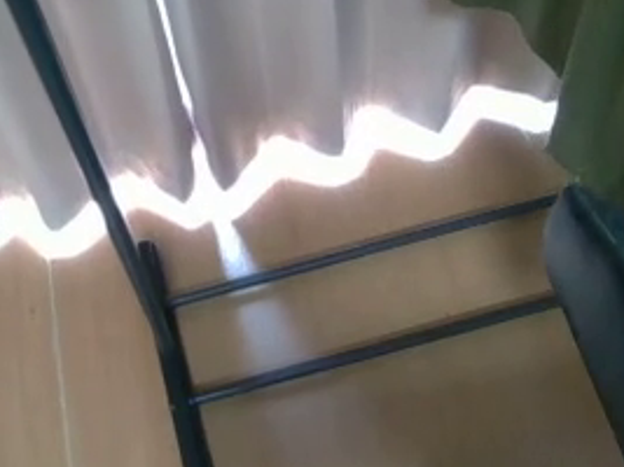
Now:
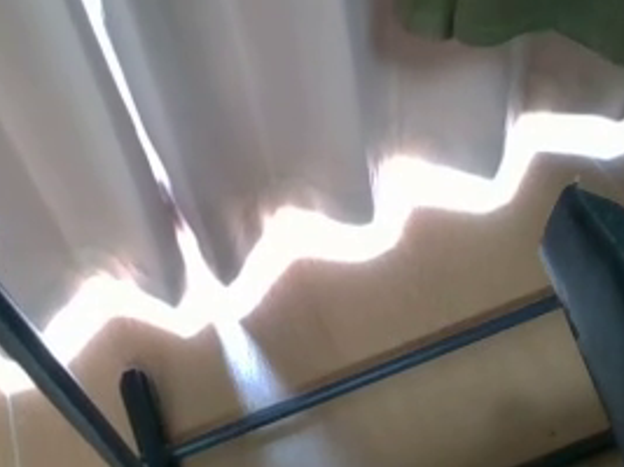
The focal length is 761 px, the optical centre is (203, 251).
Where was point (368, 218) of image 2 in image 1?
[338, 153]
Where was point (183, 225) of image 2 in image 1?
[198, 142]
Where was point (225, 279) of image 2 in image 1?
[224, 186]
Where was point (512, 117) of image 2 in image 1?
[462, 87]
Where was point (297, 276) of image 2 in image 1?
[280, 191]
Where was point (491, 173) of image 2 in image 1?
[438, 129]
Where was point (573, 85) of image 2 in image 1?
[512, 67]
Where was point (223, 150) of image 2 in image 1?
[235, 83]
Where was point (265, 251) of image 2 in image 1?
[257, 168]
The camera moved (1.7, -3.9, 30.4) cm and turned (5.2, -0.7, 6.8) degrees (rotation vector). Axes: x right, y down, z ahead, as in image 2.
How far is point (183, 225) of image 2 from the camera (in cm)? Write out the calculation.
Same point in image 1: (198, 142)
Lens distortion: small
With the camera's turn undone = (198, 142) rotated by (-5.2, 0.7, -6.8) degrees = (199, 212)
Shift in x = 199 - 183 = 16 px
Pixels from centre = 199 - 203 = -4 px
Depth = (focal length × move right - pixels from centre × move ahead) / shift = (761 × 1.7 - (-4) × 30.4) / 16 = (1293.7 - (-121.6)) / 16 = 1415.3 / 16 = 88.5 cm
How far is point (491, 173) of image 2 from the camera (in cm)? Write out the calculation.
Same point in image 1: (438, 129)
Lens distortion: small
With the camera's turn undone = (438, 129) rotated by (-5.2, 0.7, -6.8) degrees = (433, 171)
Shift in x = 433 - 491 = -58 px
Pixels from centre = 433 - 203 = 230 px
Depth = (focal length × move right - pixels from centre × move ahead) / shift = (761 × 1.7 - 230 × 30.4) / (-58) = (1293.7 - 6992) / (-58) = -5698.3 / (-58) = 98.2 cm
